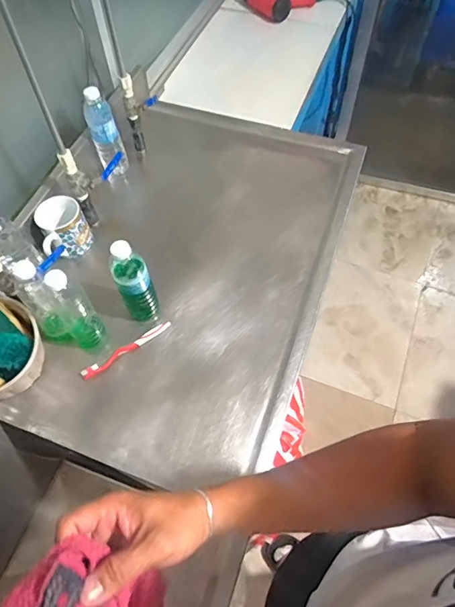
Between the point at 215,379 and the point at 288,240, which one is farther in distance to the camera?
the point at 288,240

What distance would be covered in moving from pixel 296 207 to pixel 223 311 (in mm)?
316

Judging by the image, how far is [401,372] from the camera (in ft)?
5.488

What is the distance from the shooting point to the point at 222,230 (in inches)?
37.86

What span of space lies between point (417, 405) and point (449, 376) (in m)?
0.158

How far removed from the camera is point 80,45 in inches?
39.18

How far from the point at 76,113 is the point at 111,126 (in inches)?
5.55

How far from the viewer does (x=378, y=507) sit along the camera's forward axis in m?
0.438

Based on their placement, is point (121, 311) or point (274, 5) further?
point (274, 5)

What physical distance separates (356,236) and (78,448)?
1566mm

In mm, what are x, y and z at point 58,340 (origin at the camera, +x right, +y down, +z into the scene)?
(-314, 68, 813)

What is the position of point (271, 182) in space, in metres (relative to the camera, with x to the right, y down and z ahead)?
(0.105, -0.289, 1.048)

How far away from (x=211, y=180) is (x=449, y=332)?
121.2 centimetres

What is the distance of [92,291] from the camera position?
36.13 inches

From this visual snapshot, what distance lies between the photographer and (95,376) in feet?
2.636

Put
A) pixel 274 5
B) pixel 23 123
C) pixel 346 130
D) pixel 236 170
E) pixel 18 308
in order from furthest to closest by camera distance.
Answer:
pixel 346 130 → pixel 274 5 → pixel 236 170 → pixel 23 123 → pixel 18 308

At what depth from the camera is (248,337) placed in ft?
2.914

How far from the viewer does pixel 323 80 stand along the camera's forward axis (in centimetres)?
168.7

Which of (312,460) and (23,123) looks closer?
(312,460)

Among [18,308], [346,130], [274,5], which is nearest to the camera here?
[18,308]

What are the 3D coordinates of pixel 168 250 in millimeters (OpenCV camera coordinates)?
(-128, -116, 956)

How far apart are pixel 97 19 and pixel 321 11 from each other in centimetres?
82.7

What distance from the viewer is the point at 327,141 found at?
3.524 ft
